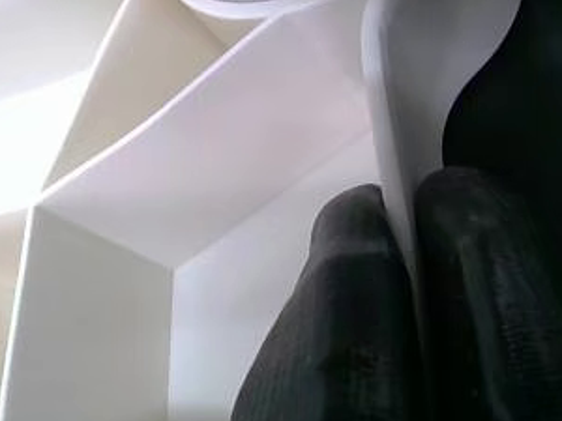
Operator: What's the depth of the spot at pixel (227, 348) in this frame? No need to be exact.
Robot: That's 14 centimeters.
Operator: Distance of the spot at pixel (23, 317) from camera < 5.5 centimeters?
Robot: no
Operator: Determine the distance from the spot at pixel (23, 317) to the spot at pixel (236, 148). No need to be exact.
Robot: The distance is about 4 centimeters.
